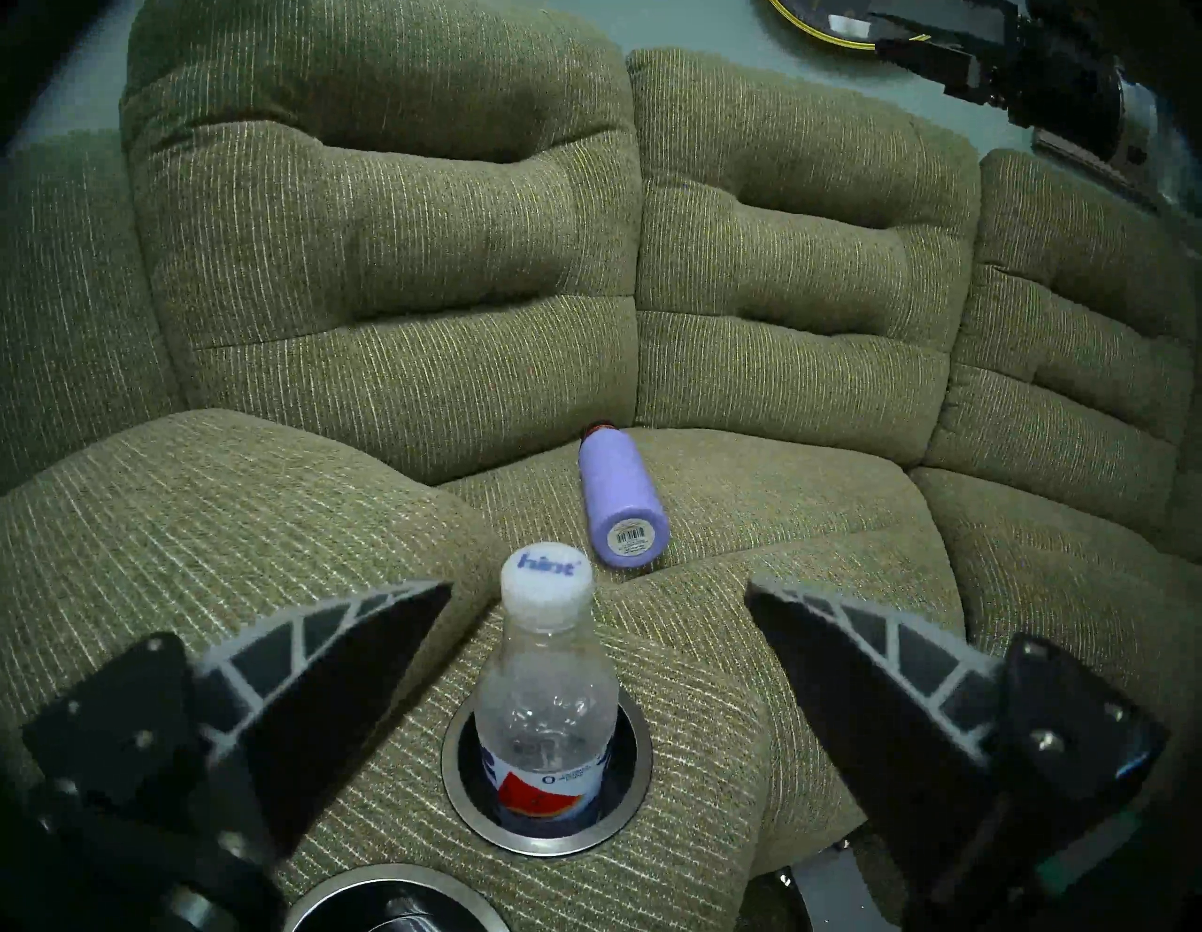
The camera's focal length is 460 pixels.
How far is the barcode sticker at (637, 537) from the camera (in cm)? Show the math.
Physical size ≈ 4.6 cm
Edges: (606, 537), (655, 537)
Size in the image = 655 − 606 = 49 px
Distance from the camera = focal length × physical size ÷ size in the image = 460 × 4.6 ÷ 49 = 43.2 cm
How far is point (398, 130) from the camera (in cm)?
48.6
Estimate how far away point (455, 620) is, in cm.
26.0
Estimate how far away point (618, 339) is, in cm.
71.1
